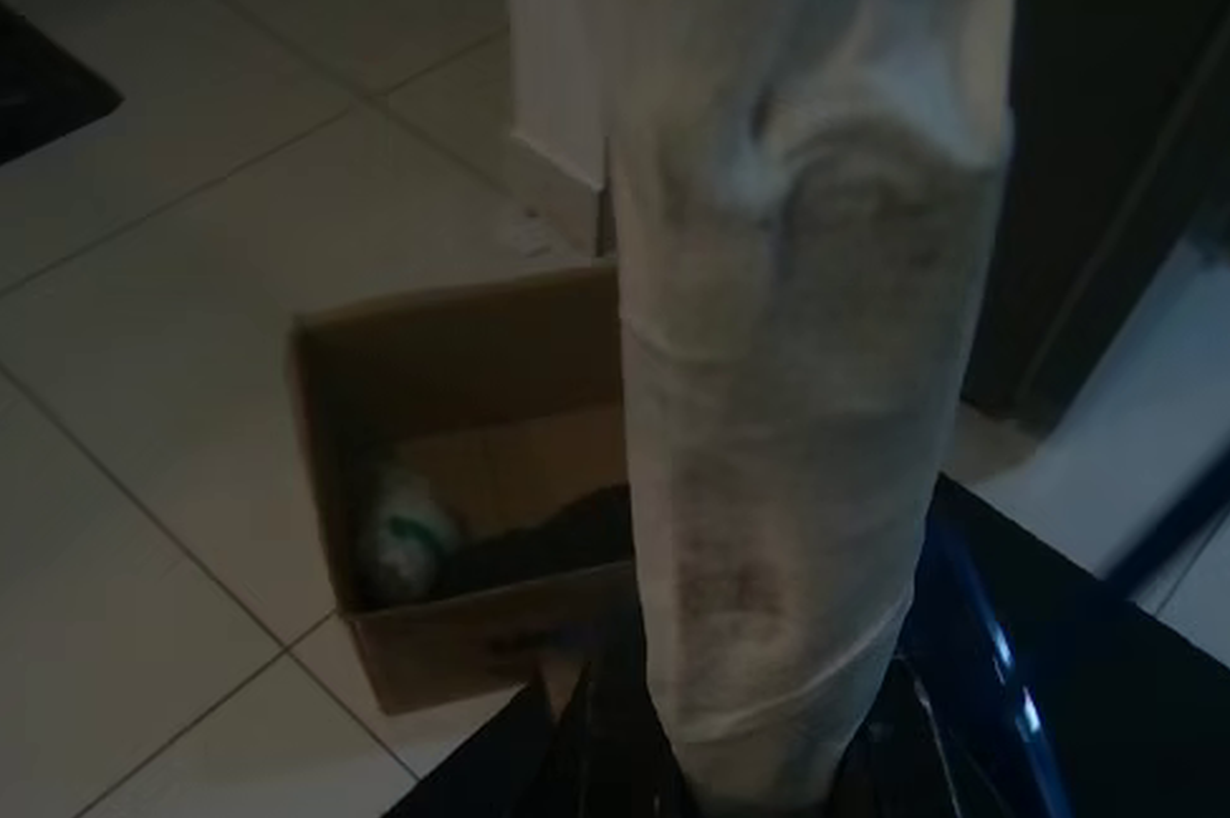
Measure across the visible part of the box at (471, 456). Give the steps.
Physical size ≈ 31.2 cm
Opposite edges: (448, 291), (503, 684)
Apparent size = √((503 - 448)² + (684 - 291)²) = 397 px
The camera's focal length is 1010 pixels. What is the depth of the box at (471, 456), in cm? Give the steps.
Depth = focal length × physical size / apparent size = 1010 × 31.2 / 397 = 79.4 cm
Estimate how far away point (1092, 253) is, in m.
0.79
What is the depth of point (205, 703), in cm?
79.5
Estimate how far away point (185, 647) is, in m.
0.81
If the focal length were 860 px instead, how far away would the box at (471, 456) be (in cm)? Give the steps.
Depth = focal length × physical size / apparent size = 860 × 31.2 / 397 = 67.6 cm
